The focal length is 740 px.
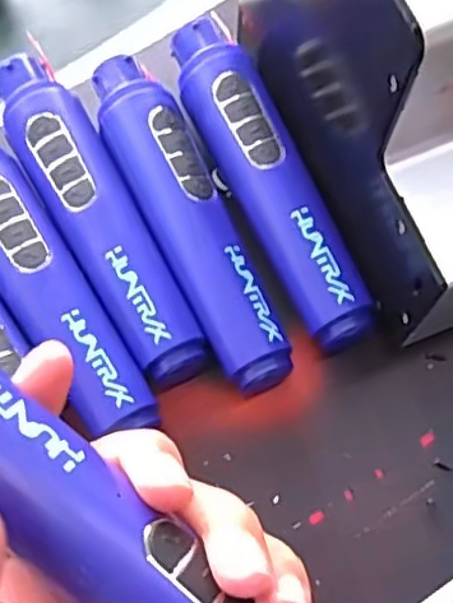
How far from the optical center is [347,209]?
13.07 inches

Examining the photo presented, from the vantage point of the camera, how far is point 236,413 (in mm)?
336

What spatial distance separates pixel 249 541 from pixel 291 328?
171mm

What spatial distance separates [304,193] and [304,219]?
0.016 metres

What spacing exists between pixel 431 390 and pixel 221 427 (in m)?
0.098

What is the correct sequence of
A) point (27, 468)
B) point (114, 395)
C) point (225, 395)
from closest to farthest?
point (27, 468)
point (114, 395)
point (225, 395)

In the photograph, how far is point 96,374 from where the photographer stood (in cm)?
30.7

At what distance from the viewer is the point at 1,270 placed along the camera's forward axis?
1.079 feet

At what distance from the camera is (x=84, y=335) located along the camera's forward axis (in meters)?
0.313

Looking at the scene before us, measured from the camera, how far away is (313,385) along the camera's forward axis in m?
0.339

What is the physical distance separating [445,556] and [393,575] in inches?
0.96

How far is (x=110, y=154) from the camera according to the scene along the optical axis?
355mm

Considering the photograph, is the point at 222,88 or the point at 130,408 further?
the point at 222,88

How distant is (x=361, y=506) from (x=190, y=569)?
0.154 m

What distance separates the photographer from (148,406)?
0.310 meters

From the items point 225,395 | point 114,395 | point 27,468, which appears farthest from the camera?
point 225,395

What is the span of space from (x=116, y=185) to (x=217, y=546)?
0.208 m

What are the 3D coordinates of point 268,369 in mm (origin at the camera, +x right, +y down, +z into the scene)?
(18, 30, 321)

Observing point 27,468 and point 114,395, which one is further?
point 114,395

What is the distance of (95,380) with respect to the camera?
1.003 ft

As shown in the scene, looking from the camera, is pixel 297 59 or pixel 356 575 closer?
pixel 356 575

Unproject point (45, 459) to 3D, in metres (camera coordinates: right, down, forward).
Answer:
(-0.046, 0.041, 0.184)

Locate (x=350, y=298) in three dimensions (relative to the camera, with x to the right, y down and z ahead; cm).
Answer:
(5.4, 0.0, 32.2)
